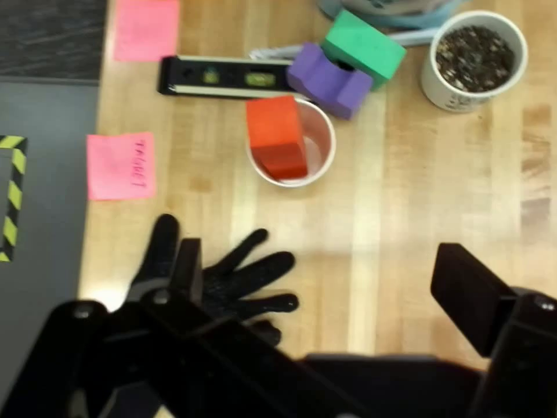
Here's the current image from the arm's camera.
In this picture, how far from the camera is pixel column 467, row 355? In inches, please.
The camera is 17.2 inches from pixel column 467, row 355.
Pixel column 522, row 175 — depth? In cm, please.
About 45.2 centimetres from the camera.
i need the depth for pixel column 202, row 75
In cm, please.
That's 50.1 centimetres.
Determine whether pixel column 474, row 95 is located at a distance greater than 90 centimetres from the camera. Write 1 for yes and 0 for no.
0
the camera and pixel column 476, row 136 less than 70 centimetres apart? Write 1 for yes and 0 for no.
1
